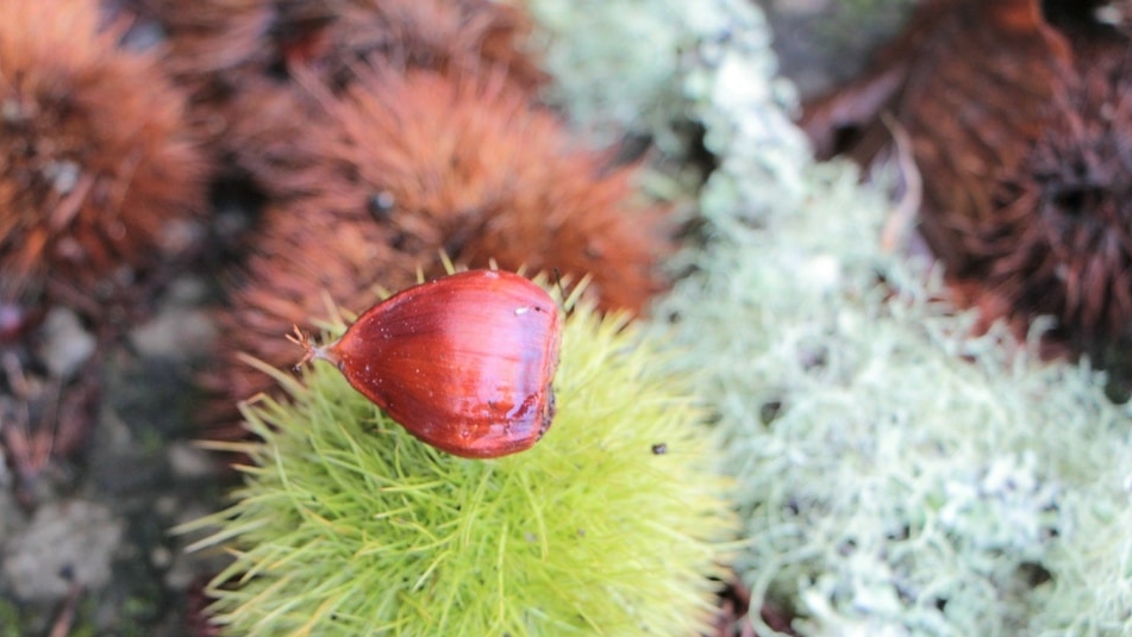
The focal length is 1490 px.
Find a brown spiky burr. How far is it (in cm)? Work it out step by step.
Pixel: (431, 207)
Opposite edges: (256, 236), (631, 172)
Span in pixels = sqrt((631 - 256)^2 + (236 - 172)^2) = 380 px
Physical span: about 5.4 cm
Distance from the camera = focal length * physical span / span in pixels = 1490 * 5.4 / 380 = 21.2 cm
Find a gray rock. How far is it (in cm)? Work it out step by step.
Pixel: (62, 551)
Opposite edges: (10, 586), (114, 516)
Span in pixels = sqrt((114 - 10)^2 + (586 - 516)^2) = 125 px
Physical span: about 1.9 cm
Distance from the camera = focal length * physical span / span in pixels = 1490 * 1.9 / 125 = 22.6 cm
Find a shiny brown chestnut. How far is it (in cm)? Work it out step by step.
Pixel: (458, 360)
Opposite edges: (295, 338), (556, 368)
Span in pixels = sqrt((556 - 295)^2 + (368 - 338)^2) = 263 px
Physical span: about 2.9 cm
Distance from the camera = focal length * physical span / span in pixels = 1490 * 2.9 / 263 = 16.4 cm
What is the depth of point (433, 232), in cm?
20.8
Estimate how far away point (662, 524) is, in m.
0.18
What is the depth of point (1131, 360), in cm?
23.4
